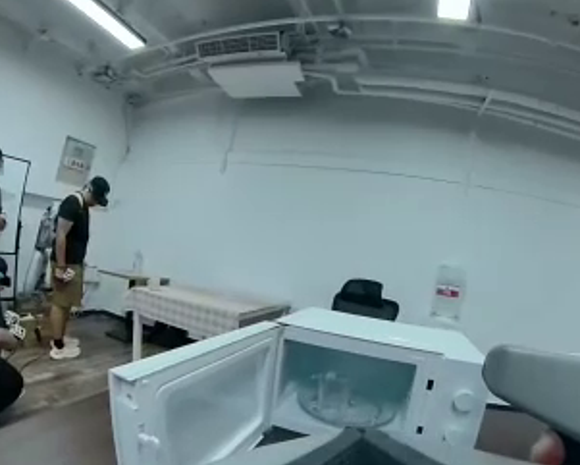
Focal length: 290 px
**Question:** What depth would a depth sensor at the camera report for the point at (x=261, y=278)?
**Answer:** 10.1 ft

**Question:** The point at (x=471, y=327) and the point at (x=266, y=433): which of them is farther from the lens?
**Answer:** The point at (x=471, y=327)

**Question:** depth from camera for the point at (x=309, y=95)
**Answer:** 10.6 ft

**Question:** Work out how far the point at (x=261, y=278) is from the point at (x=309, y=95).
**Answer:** 6.8 ft

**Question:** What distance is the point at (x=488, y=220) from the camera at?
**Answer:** 7.7 ft

